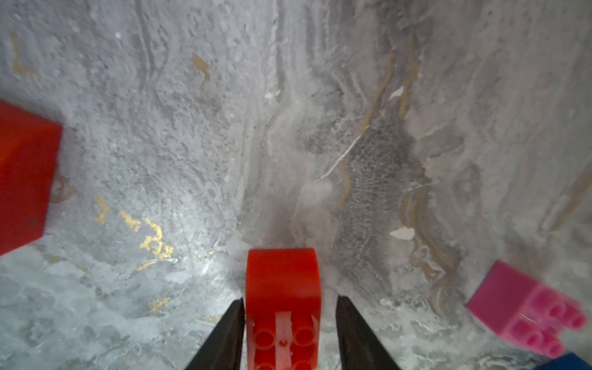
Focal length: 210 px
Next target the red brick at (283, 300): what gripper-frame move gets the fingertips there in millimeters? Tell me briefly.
3 mm left, 16 mm up and 9 mm back, relative to the hand.
